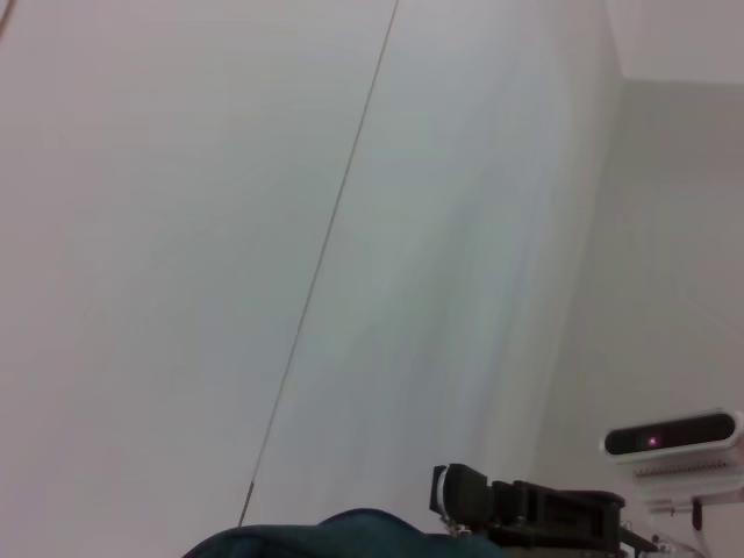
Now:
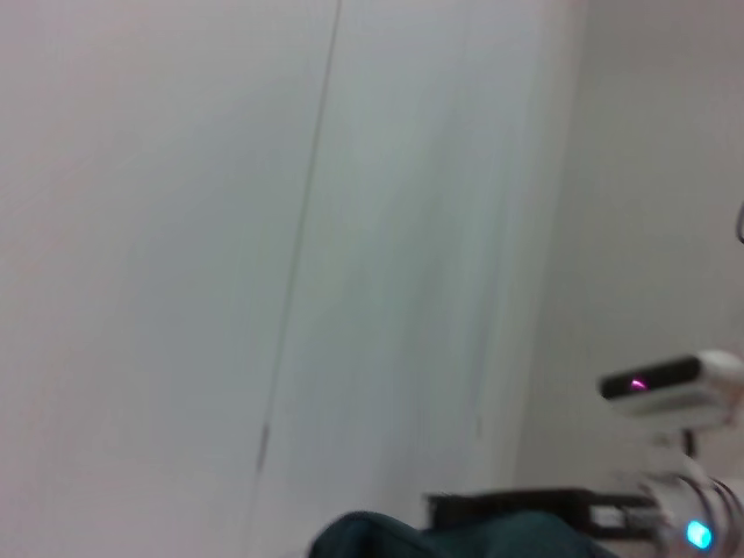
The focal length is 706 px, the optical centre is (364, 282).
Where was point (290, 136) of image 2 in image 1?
[309, 190]
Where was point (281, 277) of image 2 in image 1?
[286, 328]
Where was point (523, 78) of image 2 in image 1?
[546, 163]
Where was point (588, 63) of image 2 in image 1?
[612, 157]
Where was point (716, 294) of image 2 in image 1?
[728, 397]
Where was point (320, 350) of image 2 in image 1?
[317, 408]
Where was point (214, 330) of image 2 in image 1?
[211, 373]
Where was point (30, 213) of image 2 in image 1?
[42, 233]
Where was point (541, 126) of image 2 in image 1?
[560, 211]
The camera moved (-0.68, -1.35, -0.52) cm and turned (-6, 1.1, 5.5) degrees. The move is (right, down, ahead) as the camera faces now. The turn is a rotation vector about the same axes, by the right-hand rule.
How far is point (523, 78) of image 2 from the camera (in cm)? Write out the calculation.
Match in image 1: (546, 163)
Lens distortion: small
Corrected for the turn = (546, 163) rotated by (6, -1.1, -5.5) degrees = (520, 69)
Shift in y = 69 - 78 = -9 px, too small to triangulate
Depth by eye ≈ 127.7 cm
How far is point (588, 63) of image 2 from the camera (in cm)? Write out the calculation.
Match in image 1: (612, 157)
Lens distortion: small
Corrected for the turn = (612, 157) rotated by (6, -1.1, -5.5) degrees = (586, 57)
Shift in y = 57 - 63 = -6 px, too small to triangulate
Depth by eye ≈ 165.1 cm
